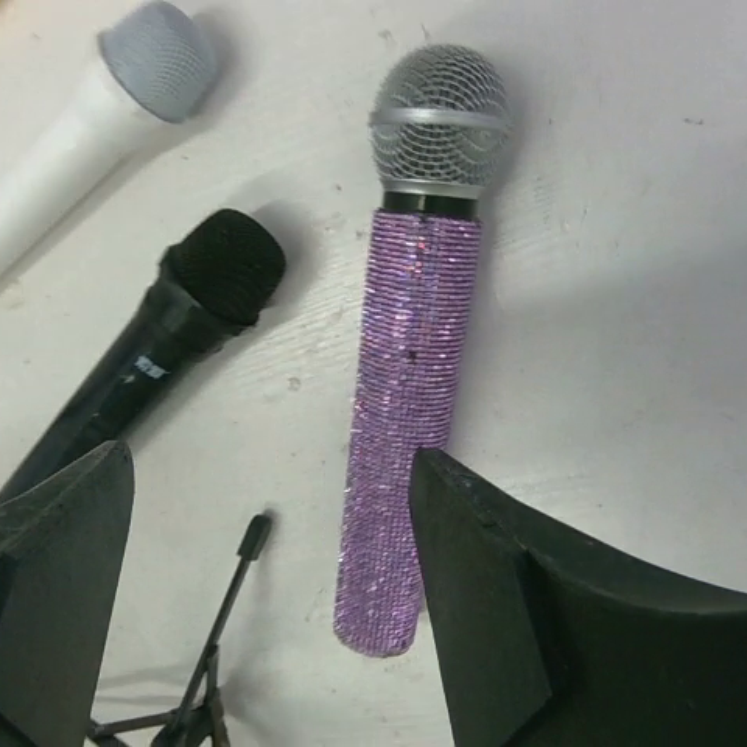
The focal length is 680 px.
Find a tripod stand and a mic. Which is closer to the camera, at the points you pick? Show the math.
Tripod stand: pixel (189, 716), depth ~ 34.2 cm
Mic: pixel (441, 125), depth ~ 22.7 cm
Depths: 22.7 < 34.2
Answer: mic
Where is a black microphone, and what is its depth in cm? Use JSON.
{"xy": [221, 271], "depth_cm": 27.1}
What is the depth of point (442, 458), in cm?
13.2
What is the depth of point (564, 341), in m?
0.267
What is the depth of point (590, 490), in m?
0.273
